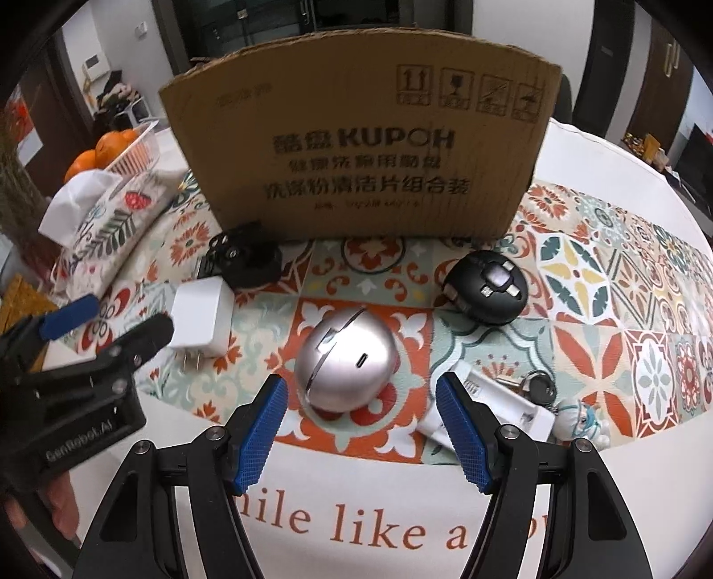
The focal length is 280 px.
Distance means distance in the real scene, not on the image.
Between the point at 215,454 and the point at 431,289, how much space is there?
160 mm

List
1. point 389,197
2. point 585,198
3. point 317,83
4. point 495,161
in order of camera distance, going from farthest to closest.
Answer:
point 585,198
point 389,197
point 495,161
point 317,83

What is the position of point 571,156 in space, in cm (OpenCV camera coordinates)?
(32.8, -23.5, 28.5)

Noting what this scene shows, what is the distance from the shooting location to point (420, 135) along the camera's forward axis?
122mm

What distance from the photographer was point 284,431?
14.5 centimetres

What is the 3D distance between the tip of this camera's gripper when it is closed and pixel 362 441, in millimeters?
40

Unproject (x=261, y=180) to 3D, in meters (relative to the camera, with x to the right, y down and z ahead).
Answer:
(-0.063, -0.080, 0.152)

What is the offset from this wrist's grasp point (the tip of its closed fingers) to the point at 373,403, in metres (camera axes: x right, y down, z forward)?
(0.006, 0.019, 0.021)

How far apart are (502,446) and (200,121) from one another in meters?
0.202

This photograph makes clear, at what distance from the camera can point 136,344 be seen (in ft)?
0.306

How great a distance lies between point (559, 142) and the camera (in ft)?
1.003

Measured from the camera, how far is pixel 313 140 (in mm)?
128

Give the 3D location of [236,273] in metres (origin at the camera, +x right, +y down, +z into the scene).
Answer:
(-0.088, -0.024, 0.181)

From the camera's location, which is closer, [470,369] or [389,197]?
[470,369]

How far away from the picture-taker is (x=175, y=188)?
0.859 ft

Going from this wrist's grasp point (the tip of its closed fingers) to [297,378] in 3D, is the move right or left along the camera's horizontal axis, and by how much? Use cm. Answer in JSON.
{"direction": "left", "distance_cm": 3.5}

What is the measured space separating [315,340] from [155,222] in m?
0.283

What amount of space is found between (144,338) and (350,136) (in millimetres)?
146

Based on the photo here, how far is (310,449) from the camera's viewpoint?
0.456 feet

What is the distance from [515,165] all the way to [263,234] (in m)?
0.185

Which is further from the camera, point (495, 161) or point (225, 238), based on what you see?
point (225, 238)

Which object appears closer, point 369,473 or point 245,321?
point 369,473

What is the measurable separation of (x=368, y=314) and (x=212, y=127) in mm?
142

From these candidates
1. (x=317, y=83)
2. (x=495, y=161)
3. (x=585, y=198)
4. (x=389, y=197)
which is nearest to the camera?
(x=317, y=83)

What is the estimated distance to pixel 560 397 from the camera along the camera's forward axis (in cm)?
13.8

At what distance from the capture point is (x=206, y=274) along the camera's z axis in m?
0.180

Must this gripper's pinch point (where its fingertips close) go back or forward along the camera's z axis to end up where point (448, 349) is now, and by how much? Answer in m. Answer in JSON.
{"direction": "forward", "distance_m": 0.033}
